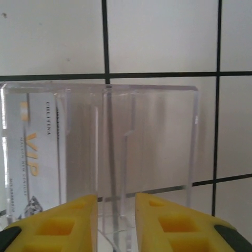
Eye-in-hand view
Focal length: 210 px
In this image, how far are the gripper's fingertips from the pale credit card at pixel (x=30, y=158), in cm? approximately 6 cm
